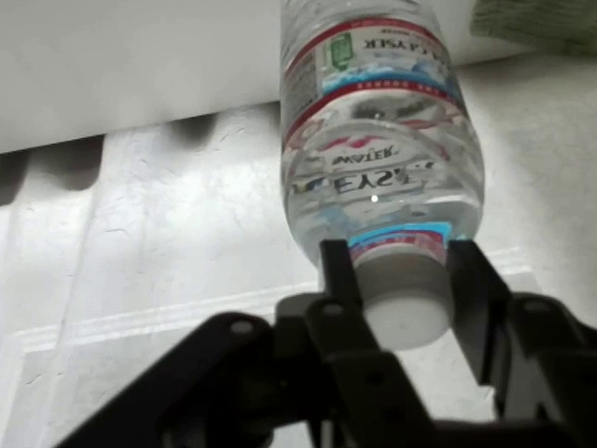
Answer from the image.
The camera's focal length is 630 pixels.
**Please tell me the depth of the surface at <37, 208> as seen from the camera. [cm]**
Maybe 43.7cm.

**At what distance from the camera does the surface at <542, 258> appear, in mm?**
About 314mm.

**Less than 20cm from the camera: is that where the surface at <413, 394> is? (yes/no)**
Yes.

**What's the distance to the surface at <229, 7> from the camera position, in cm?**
Roughly 37.3cm from the viewpoint.

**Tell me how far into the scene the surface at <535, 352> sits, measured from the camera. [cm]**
I'd say 10.8cm.

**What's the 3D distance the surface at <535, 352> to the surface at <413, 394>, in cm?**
That's roughly 2.7cm.

